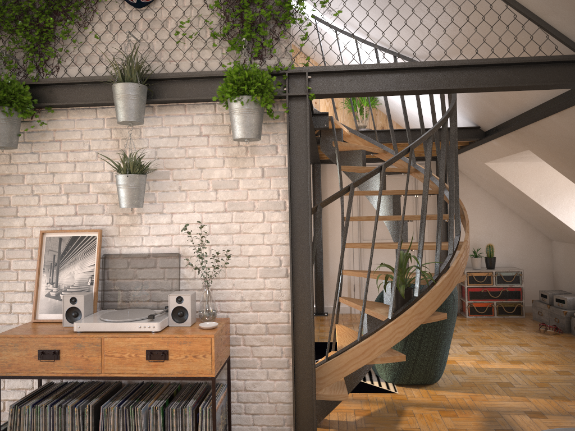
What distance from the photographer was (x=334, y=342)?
424cm

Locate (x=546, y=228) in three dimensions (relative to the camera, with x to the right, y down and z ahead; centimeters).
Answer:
(372, 49, 715)

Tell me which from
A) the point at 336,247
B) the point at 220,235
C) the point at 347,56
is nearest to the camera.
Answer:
the point at 220,235

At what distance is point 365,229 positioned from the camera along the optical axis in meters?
7.80

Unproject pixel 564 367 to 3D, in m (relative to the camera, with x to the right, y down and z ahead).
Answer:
(2.77, 1.73, 4.97)

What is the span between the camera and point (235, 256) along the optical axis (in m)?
3.19

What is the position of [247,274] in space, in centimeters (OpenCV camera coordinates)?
(-25, 51, 318)

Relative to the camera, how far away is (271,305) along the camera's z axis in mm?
3161

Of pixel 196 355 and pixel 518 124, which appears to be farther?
pixel 518 124

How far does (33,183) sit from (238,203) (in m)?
1.39

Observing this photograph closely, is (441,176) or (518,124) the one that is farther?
(518,124)

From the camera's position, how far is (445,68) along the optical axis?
10.1ft

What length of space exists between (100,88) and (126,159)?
20.1 inches

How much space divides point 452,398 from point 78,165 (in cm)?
353

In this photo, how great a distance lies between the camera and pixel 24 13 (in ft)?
10.9

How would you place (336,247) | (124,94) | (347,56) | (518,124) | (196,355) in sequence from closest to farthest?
(196,355)
(124,94)
(518,124)
(347,56)
(336,247)

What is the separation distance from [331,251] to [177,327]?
16.8 ft

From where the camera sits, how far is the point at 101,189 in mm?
3276

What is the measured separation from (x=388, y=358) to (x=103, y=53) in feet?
8.64

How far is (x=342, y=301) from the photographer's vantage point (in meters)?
4.19

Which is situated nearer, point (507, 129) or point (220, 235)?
point (220, 235)

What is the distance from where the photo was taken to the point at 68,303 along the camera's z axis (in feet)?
9.81

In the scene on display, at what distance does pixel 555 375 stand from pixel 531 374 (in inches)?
8.2
